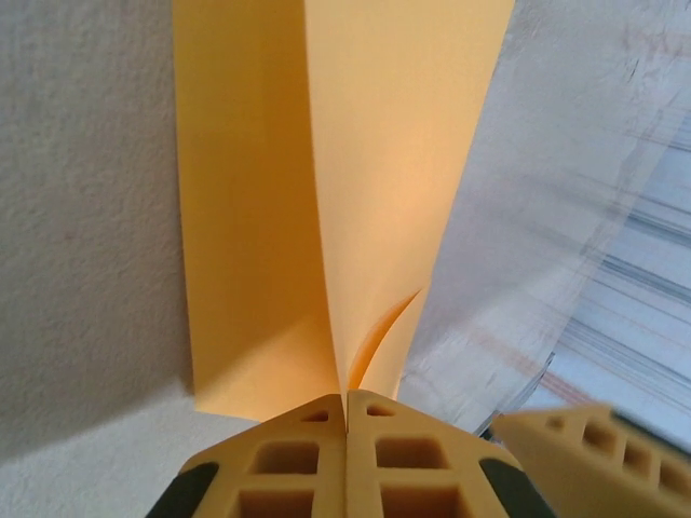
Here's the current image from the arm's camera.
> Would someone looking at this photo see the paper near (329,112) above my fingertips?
Yes.
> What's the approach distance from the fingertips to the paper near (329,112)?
Roughly 0.8 inches.
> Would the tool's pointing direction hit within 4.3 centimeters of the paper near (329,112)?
no
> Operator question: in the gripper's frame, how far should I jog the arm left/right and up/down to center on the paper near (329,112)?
0.1 inches left / 2.4 inches up.
